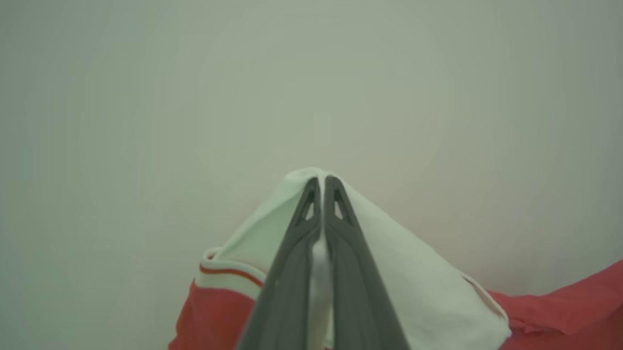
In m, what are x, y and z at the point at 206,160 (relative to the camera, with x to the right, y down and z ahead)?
(-0.076, -0.010, 0.192)

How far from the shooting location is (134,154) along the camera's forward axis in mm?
179

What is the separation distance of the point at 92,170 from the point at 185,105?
2.96 inches

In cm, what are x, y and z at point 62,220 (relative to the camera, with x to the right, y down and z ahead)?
(-16.8, 3.1, 17.3)

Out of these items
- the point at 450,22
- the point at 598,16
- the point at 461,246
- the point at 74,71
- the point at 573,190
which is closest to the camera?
the point at 74,71

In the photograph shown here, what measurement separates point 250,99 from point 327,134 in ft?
0.213

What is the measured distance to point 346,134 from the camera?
0.218 m

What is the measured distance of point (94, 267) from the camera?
0.602 ft

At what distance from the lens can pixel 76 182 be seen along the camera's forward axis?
0.565ft

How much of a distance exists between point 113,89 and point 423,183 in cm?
25.7

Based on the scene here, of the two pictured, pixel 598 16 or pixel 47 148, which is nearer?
pixel 47 148

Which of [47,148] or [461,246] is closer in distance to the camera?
[47,148]

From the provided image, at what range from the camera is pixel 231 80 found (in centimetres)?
18.8

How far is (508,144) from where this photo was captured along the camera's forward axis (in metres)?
0.329

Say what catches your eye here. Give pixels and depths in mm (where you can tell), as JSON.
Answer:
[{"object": "plain pale backdrop", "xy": [318, 64], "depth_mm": 202}, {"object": "garment", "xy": [432, 303]}]

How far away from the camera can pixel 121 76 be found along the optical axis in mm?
169

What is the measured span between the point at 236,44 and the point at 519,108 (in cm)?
34.8

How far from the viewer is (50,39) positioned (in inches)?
6.13
